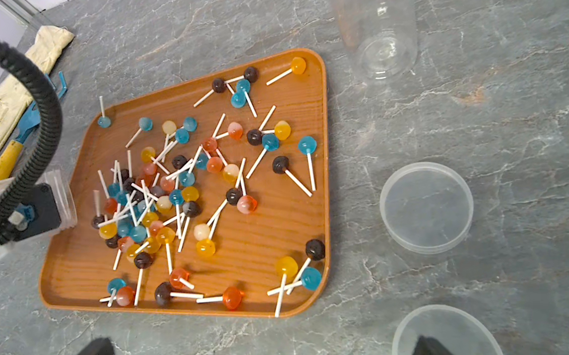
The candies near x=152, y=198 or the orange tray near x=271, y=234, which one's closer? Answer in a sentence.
That's the orange tray.
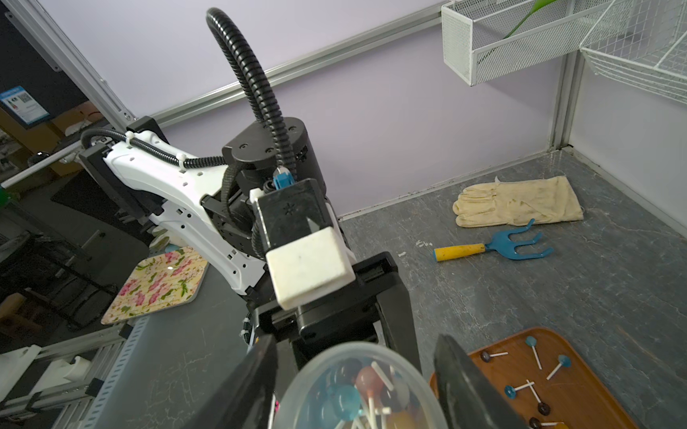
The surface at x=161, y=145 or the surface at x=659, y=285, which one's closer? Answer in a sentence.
That's the surface at x=161, y=145.
